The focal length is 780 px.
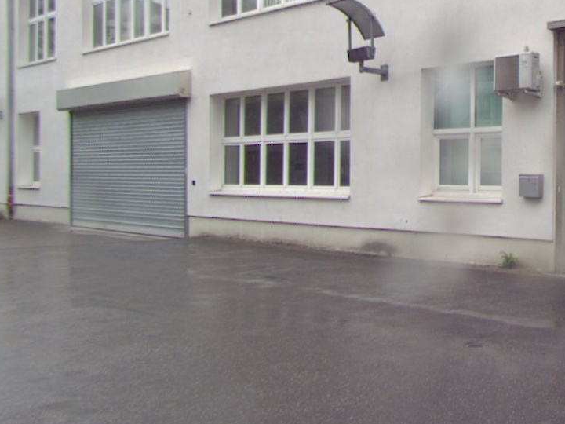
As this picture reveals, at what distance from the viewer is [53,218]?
82.3 ft

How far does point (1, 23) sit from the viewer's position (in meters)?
27.6

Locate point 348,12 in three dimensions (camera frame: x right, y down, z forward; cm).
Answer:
(114, -327, 1324)

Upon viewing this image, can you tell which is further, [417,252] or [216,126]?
[216,126]

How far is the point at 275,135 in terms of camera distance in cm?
1669

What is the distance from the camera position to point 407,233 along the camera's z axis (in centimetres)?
1322

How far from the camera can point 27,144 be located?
27.3m

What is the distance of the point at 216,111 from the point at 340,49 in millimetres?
4552

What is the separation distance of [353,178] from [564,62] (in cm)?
477

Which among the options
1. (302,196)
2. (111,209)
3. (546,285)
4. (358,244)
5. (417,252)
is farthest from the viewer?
(111,209)

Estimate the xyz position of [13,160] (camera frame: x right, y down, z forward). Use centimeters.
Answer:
(-839, -162, 2739)

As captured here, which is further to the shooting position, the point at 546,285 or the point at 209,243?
the point at 209,243

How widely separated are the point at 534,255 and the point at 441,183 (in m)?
2.43

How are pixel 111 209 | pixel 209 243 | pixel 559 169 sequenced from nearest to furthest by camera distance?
pixel 559 169, pixel 209 243, pixel 111 209

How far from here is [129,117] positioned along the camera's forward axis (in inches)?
831

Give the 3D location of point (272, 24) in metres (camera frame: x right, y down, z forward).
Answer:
(-0.16, -3.66, 16.11)

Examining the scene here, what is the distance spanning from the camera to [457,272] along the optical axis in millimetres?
11972

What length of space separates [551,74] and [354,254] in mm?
4894

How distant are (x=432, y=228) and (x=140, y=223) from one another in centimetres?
998

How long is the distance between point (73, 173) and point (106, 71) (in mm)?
3366

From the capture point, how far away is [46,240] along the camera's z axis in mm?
18933

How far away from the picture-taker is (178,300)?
9.66 m

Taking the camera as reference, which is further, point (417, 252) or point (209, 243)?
point (209, 243)
